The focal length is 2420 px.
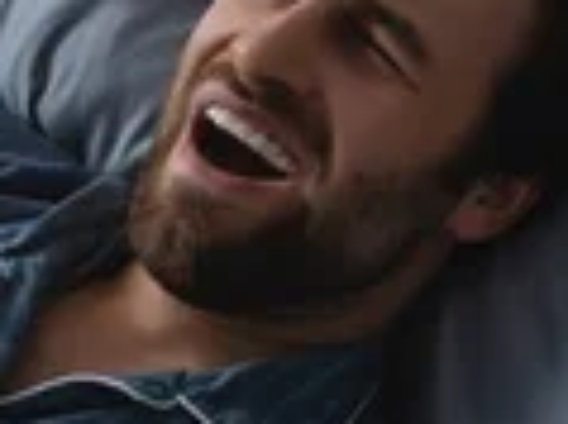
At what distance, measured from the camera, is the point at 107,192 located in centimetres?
130

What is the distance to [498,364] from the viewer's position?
121 cm

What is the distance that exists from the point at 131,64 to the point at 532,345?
302mm

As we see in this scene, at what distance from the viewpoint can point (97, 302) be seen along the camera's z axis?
1278 mm

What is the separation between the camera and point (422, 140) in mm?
1191

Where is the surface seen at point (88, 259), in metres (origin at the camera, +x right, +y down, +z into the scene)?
(-0.10, 0.03, 1.29)

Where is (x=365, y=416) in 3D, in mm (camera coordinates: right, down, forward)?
(41, 104, 1230)

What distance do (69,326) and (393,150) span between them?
0.20 meters

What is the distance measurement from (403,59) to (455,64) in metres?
0.03

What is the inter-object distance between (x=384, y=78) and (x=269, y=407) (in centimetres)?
17

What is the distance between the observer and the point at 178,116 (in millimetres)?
1229

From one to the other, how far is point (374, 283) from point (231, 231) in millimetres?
86

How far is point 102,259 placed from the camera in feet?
4.26

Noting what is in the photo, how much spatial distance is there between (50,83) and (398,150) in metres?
0.28

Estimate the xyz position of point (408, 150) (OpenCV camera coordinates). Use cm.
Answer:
(6, -3, 119)

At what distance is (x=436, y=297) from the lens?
127 centimetres

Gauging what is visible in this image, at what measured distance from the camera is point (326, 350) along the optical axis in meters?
1.23
